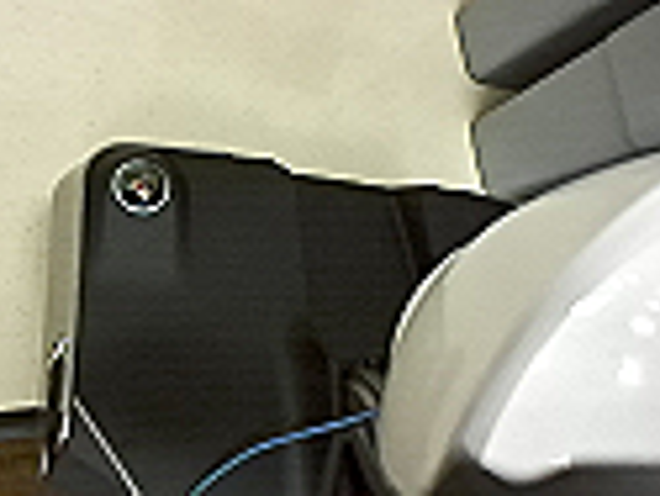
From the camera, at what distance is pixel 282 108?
3.049 feet

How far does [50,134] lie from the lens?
706 millimetres

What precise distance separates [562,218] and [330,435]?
1.130 ft

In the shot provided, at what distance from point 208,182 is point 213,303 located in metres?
0.130

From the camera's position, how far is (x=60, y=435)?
37.7 centimetres

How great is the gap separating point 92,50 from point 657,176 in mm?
821

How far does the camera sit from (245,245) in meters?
0.492

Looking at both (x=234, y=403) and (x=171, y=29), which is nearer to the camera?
(x=234, y=403)

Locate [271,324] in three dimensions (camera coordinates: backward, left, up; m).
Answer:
(-0.471, 0.058, -0.076)

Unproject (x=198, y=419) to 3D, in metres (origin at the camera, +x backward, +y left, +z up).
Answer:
(-0.413, 0.116, -0.150)

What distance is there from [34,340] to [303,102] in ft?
2.069

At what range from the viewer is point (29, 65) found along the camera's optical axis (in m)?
0.705

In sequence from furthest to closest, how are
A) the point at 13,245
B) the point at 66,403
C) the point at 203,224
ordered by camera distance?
1. the point at 13,245
2. the point at 203,224
3. the point at 66,403

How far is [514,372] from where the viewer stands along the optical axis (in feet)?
0.447

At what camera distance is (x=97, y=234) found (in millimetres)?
426

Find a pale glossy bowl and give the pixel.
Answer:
[604, 329]

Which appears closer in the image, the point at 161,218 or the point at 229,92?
the point at 161,218

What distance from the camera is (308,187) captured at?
61.4 cm
